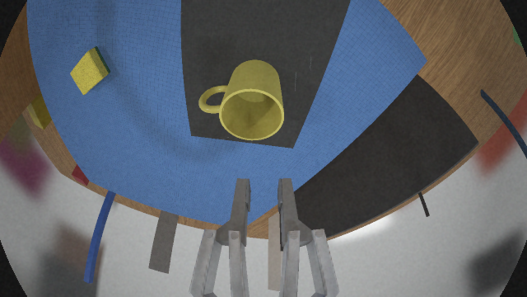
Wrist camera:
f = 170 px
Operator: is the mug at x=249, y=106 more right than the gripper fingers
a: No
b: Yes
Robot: a
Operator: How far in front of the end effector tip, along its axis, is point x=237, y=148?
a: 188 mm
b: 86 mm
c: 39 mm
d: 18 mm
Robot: a
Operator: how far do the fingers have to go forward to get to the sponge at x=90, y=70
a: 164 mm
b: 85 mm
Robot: a
